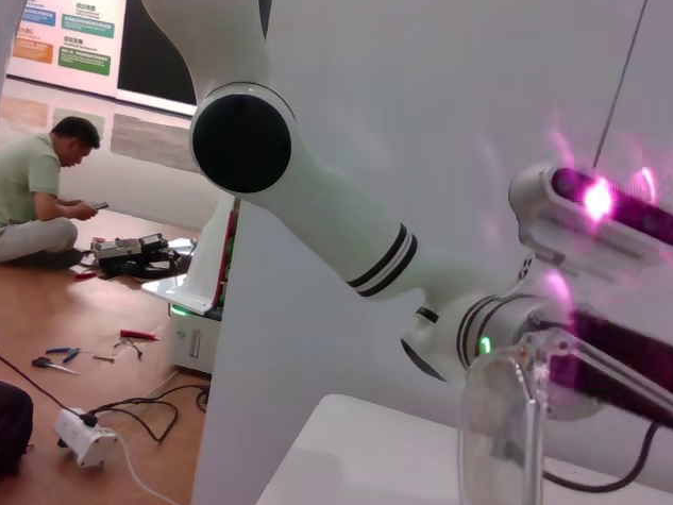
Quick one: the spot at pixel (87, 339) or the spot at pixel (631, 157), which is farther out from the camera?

the spot at pixel (87, 339)

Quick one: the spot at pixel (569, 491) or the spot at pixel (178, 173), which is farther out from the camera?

the spot at pixel (178, 173)

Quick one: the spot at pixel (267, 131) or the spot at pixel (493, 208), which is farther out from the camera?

the spot at pixel (493, 208)

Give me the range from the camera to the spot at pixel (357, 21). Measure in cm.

69.0 centimeters

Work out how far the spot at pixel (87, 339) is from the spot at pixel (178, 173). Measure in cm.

265.7 centimeters

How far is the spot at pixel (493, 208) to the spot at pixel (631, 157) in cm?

14.4 centimeters

